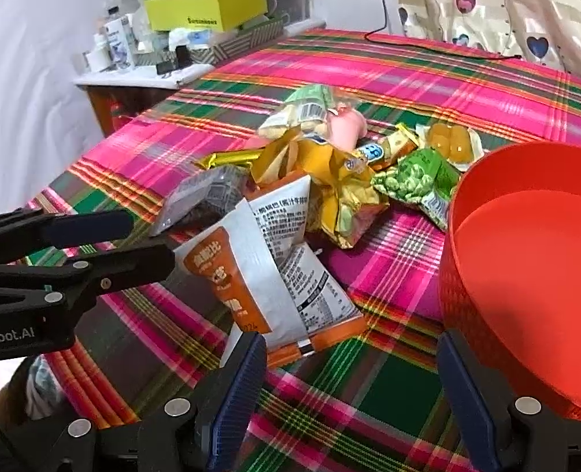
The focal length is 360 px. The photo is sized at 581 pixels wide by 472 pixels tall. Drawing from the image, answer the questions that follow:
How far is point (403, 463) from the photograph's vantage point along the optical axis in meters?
0.138

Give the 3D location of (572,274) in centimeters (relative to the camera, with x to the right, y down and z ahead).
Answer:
(18.4, 2.5, 18.0)

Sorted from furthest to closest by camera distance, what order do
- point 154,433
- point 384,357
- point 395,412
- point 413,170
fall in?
point 413,170
point 384,357
point 395,412
point 154,433

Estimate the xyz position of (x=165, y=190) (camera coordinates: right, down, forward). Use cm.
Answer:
(-12.4, -4.4, 33.4)

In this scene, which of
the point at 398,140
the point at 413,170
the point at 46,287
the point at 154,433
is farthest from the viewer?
the point at 398,140

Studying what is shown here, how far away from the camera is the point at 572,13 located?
0.392 m

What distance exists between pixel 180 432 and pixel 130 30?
95.9cm

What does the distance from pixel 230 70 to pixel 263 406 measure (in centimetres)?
55.0

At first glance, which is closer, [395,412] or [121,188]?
[395,412]

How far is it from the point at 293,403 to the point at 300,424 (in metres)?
0.013

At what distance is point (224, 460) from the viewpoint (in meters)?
0.070

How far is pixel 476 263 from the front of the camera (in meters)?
0.202

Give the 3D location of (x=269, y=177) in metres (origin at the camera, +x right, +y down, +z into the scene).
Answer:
(-0.012, -0.031, 0.190)

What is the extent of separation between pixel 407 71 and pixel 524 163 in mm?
311

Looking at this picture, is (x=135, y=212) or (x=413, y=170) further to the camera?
(x=135, y=212)

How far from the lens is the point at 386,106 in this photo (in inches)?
15.15

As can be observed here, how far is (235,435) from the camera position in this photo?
79mm

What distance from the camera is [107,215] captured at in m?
0.198

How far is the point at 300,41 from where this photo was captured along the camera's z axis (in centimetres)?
65.9

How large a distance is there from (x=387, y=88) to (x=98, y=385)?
0.448 metres

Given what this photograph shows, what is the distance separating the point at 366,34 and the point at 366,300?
649 millimetres

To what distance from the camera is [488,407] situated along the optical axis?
0.067m

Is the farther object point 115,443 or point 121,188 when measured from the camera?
point 121,188
